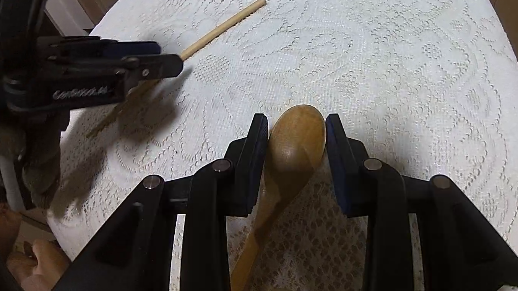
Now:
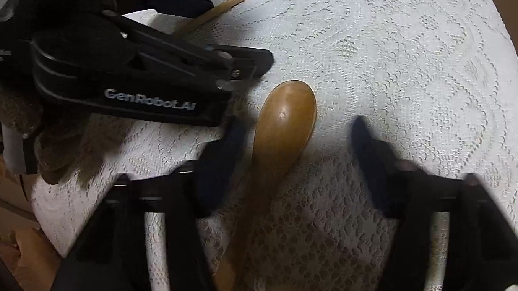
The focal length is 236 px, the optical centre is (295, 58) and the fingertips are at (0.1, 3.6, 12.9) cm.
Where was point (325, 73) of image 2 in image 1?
[326, 110]
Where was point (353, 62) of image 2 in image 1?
[354, 98]
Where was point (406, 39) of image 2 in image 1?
[408, 70]
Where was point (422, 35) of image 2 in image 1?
[424, 65]
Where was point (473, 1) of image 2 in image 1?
[478, 24]
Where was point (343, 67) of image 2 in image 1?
[344, 104]
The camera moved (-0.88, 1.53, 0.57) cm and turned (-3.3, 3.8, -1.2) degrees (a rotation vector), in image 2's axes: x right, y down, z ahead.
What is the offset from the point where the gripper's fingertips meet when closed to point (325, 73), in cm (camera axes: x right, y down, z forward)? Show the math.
Same point in image 1: (326, 110)
Lens distortion: small
Corrected for the turn = (326, 110) rotated by (3.3, -3.8, 1.2) degrees = (309, 96)
Disparity in y = 96 - 73 = 23 px
Pixels from centre = 96 - 58 = 38 px
Depth = (focal length * move down - pixels from centre * move ahead) / disparity = (236 * 1.53 - 38 * 0.57) / 23 = (361.08 - 21.66) / 23 = 339.42 / 23 = 14.8 cm
Right of the camera = (x - centre x) * depth / focal length = (325 - 295) * 14.8 / 236 = 1.9 cm
Down from the camera = (y - centre y) * depth / focal length = (73 - 58) * 14.8 / 236 = 0.9 cm
Offset = (right, down, depth) - fingertips = (1.9, 0.9, 14.8) - (0.1, 3.6, 12.9) = (1.8, -2.7, 1.9) cm
Between the fingers? no
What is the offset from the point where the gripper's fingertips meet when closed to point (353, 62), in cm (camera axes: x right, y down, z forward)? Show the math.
Same point in image 1: (354, 98)
Lens distortion: small
Corrected for the turn = (354, 98) rotated by (3.3, -3.8, 1.2) degrees = (337, 85)
Disparity in y = 85 - 62 = 23 px
Pixels from centre = 85 - 58 = 27 px
Depth = (focal length * move down - pixels from centre * move ahead) / disparity = (236 * 1.53 - 27 * 0.57) / 23 = (361.08 - 15.39) / 23 = 345.69 / 23 = 15.0 cm
Right of the camera = (x - centre x) * depth / focal length = (353 - 295) * 15.0 / 236 = 3.7 cm
Down from the camera = (y - centre y) * depth / focal length = (62 - 58) * 15.0 / 236 = 0.3 cm
Offset = (right, down, depth) - fingertips = (3.7, 0.3, 15.0) - (0.1, 3.6, 12.9) = (3.6, -3.3, 2.1) cm
Between the fingers? no
